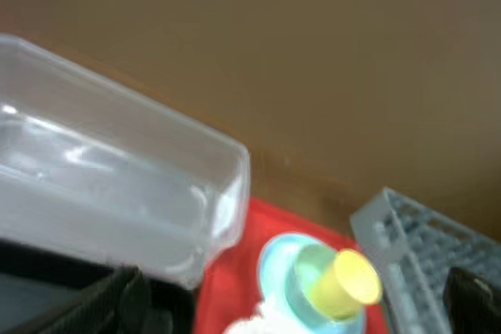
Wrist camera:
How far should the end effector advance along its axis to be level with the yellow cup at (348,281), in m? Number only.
0.226
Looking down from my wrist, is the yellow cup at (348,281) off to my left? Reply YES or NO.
NO
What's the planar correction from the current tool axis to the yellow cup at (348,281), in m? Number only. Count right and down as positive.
[0.068, 0.228]
